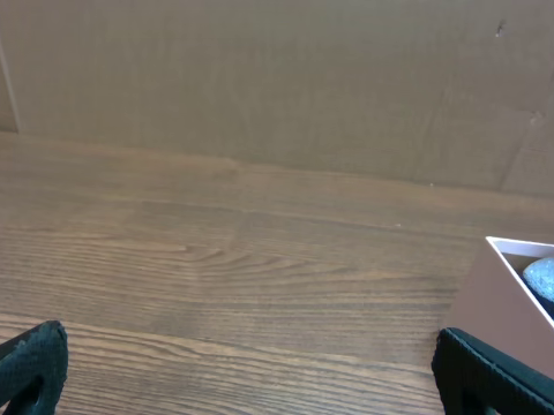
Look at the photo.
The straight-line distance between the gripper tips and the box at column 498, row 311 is 24.1 centimetres.
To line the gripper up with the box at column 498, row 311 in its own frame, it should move 17.1 centimetres right and 10.7 centimetres down.
